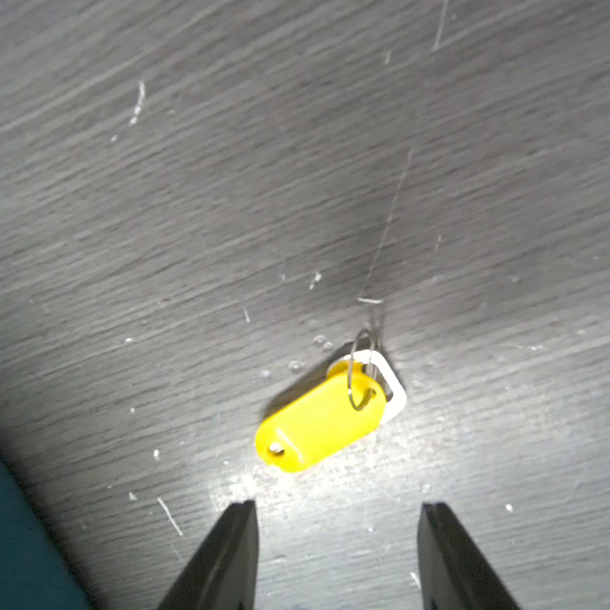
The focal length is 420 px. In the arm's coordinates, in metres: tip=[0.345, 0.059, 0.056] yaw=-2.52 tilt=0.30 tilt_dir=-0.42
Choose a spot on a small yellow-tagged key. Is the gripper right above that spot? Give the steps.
Small yellow-tagged key: pixel (331, 416)
Going straight down, the gripper lands at: (373, 427)
Error right in the picture ≈ -0.013 m
Error up in the picture ≈ 0.004 m
Picture right, in the arm's axes = (cos(yaw), sin(yaw)) = (cos(-2.52), sin(-2.52)) = (-0.813, -0.582)
Picture up, in the arm's axes = (-sin(yaw), cos(yaw)) = (0.582, -0.813)
Move = error right * picture right + error up * picture up = -0.013 * (-0.813, -0.582) + 0.004 * (0.582, -0.813) = (0.013, 0.004) m
Goal = tip + move = (0.345, 0.059) + (0.013, 0.004) = (0.358, 0.063) m
Length of the move = sqrt(0.013^2 + 0.004^2) = 0.014 m
Lined up (within 0.02 m)? 0.014 < 0.02, so yes
